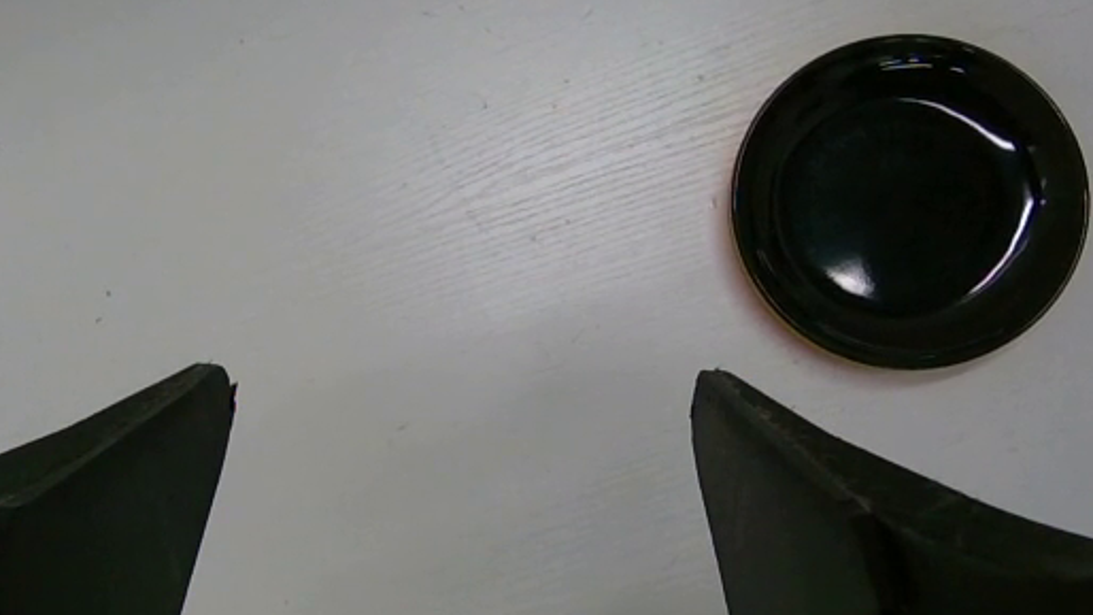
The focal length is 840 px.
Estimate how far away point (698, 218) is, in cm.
40.9
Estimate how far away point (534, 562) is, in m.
0.41
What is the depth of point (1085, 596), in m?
0.05
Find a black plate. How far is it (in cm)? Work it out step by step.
Location: (911, 177)
Edges: (732, 202), (1087, 202)
Apparent size = 1087 − 732 = 355 px
Real size ≈ 15.1 cm
Distance = focal length × real size / apparent size = 840 × 15.1 / 355 = 35.7 cm
